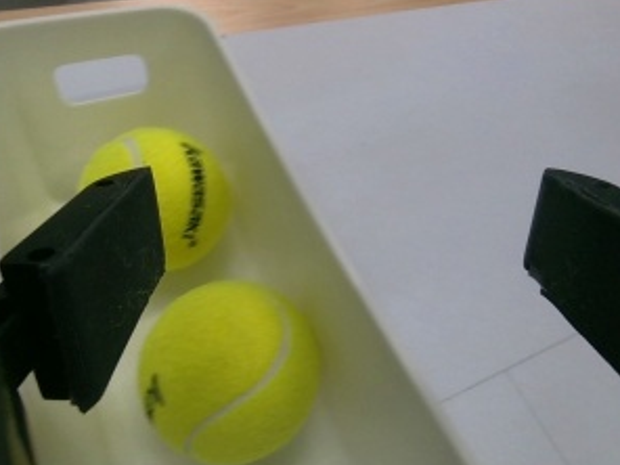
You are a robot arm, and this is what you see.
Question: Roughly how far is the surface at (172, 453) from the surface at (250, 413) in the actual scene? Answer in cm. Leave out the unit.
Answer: 6.1

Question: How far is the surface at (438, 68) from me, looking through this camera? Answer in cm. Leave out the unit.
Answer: 36.7

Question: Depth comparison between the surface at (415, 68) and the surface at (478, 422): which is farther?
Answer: surface at (415, 68)

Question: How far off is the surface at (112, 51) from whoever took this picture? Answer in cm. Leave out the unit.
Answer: 21.0

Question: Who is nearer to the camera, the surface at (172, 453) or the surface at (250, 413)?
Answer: surface at (250, 413)

